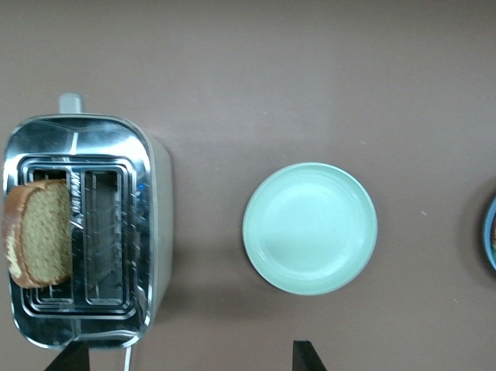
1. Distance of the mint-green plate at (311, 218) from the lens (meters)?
~0.529 meters
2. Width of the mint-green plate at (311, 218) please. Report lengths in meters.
~0.198 meters
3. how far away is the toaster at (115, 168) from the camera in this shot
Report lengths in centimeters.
~34.2 centimeters
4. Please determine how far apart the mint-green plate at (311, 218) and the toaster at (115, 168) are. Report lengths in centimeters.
~31.4 centimeters
